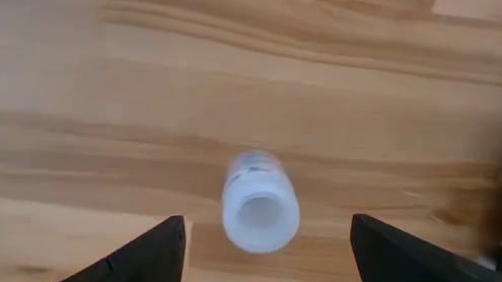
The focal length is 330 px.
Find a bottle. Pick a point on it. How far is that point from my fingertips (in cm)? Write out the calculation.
Where the fingertips would meet: at (273, 227), depth ≈ 10.9 cm
Bottle: at (261, 213), depth ≈ 13.1 cm
Ahead = object depth - fingertip depth = 13.1 - 10.9 = 2.2 cm
Right of the fingertips ≈ -0.3 cm
Down from the fingertips ≈ -0.2 cm
Distance = √(ahead² + right² + down²) = √(2.2² + (-0.3)² + (-0.2)²) = 2.2 cm
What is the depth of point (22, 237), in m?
0.20
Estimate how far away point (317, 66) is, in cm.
18.1
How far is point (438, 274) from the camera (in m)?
0.07
